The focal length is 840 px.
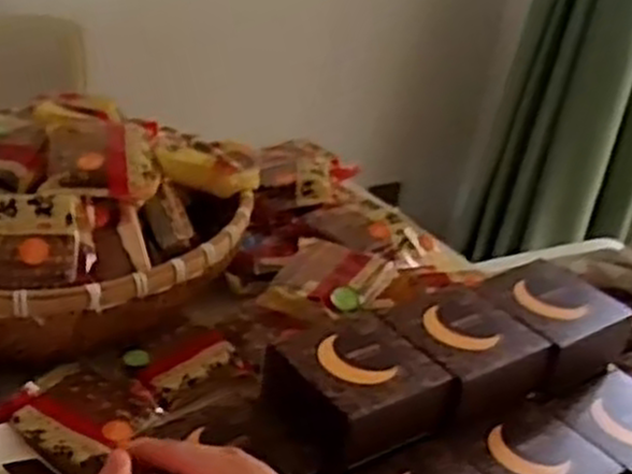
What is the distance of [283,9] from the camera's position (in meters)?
1.566

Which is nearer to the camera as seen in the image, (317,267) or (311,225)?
(317,267)

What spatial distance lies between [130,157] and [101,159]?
0.022m

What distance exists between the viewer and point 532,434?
0.569 meters

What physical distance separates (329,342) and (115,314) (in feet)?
0.501

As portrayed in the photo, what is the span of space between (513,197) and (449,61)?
0.358m

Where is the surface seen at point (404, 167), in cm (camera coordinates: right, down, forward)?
(17.9, -14.3, 180.9)

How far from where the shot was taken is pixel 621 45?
138.2cm

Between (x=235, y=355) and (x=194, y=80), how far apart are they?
1.063 meters

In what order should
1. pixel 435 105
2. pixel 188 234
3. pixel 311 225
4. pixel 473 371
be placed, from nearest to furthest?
1. pixel 473 371
2. pixel 188 234
3. pixel 311 225
4. pixel 435 105

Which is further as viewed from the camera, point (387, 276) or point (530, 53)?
point (530, 53)

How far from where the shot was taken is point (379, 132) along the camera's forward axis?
1726 millimetres

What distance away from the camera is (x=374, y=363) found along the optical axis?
21.20 inches

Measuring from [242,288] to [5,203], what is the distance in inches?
9.12

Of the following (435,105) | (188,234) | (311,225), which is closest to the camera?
(188,234)

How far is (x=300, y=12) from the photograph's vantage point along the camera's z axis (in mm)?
1576

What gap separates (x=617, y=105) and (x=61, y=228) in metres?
1.088

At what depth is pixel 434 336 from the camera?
573 mm

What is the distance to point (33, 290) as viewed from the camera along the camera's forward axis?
1.757 feet

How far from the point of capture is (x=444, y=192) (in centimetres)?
185.6

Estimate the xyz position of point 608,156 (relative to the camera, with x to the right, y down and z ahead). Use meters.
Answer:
(0.464, -0.126, 1.447)

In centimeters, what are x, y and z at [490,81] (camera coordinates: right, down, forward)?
(34.1, -30.7, 177.0)

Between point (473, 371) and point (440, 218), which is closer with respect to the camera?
point (473, 371)
